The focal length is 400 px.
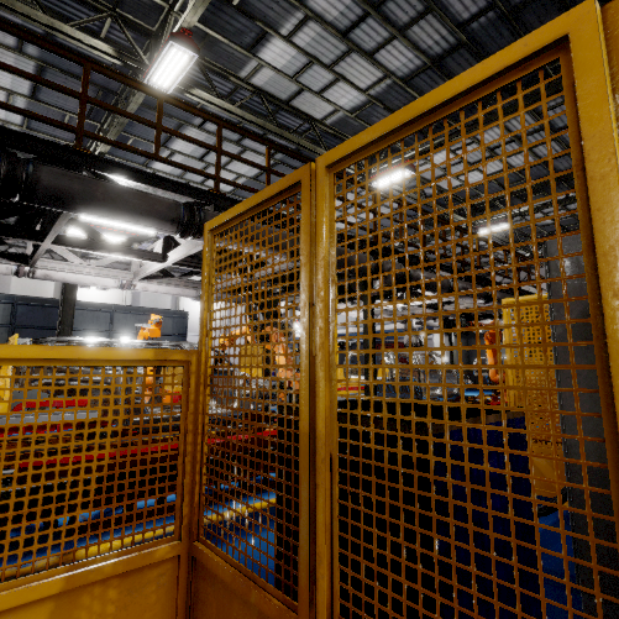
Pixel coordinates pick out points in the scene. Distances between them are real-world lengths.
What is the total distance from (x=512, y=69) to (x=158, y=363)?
1.96 metres

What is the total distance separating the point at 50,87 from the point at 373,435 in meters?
6.07

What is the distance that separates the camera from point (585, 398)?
2239 mm

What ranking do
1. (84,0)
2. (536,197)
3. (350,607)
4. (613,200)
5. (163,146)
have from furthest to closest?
(536,197)
(163,146)
(84,0)
(350,607)
(613,200)

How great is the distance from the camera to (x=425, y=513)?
1.12 m

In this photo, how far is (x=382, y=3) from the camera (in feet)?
27.2

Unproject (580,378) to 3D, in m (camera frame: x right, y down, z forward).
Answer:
(1.55, 0.39, 2.27)

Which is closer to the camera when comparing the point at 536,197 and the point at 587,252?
the point at 587,252

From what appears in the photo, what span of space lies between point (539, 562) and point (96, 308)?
21.8 m

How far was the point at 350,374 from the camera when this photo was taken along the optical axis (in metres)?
11.7

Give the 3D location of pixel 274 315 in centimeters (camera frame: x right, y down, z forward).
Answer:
(-105, 16, 1210)

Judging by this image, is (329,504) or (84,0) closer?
(329,504)

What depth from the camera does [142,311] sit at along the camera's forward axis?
21.2 m

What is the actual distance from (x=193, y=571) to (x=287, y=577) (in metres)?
0.66

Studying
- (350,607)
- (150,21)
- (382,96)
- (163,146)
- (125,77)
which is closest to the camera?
(350,607)

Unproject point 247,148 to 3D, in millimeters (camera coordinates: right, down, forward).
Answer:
(-2209, -5794, 14045)

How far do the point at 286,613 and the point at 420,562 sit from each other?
1.97 feet

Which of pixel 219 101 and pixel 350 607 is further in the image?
pixel 219 101

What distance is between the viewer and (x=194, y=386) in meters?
2.21

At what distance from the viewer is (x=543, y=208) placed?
16445 millimetres

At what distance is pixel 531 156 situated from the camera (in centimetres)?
1453

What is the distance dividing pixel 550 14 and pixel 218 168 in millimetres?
8390

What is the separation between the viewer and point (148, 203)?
511 cm
